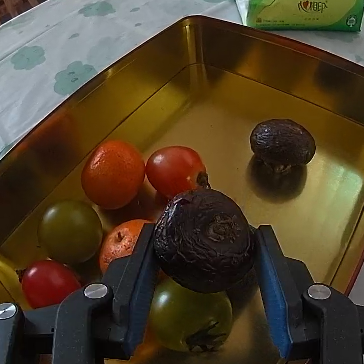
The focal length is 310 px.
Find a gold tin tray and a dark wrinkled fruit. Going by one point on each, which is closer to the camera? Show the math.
Gold tin tray: pixel (305, 73), depth ~ 21.0 cm
Dark wrinkled fruit: pixel (282, 141), depth ~ 17.4 cm
Compare the depths: 17.4 < 21.0
Closer: dark wrinkled fruit
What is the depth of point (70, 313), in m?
0.066
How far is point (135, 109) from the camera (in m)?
0.232
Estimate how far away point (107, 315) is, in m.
0.072
